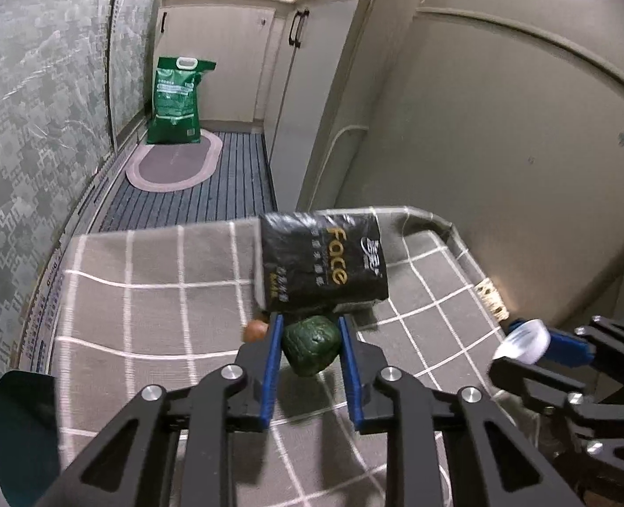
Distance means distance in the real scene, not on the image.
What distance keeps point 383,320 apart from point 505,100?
226 mm

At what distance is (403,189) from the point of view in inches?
13.43

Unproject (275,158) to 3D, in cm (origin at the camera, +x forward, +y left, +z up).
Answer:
(88.4, 12.5, 32.4)

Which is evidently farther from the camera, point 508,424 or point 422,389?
point 422,389

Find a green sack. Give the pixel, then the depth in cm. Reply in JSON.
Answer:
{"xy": [176, 102], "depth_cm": 95.3}

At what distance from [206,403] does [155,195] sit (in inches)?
37.41

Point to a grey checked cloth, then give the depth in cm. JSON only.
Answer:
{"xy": [145, 313], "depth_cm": 12.1}

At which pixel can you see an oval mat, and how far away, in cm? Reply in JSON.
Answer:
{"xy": [176, 163], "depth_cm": 97.0}

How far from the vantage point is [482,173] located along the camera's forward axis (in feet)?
0.70

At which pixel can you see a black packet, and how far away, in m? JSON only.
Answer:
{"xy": [321, 265], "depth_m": 0.143}

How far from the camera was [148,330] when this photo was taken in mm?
117

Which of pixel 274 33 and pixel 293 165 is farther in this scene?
pixel 274 33

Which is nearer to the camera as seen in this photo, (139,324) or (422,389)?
(422,389)

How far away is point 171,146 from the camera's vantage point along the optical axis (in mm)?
1046

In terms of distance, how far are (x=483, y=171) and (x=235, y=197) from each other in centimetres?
83.3

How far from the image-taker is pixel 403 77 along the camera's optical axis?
32.1 centimetres

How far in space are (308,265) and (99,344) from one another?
114 millimetres

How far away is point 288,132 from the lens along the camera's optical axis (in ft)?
2.34

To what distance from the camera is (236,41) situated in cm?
89.7

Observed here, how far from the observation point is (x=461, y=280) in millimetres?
189

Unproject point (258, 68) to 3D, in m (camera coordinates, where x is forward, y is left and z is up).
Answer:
(1.027, 0.247, 0.861)
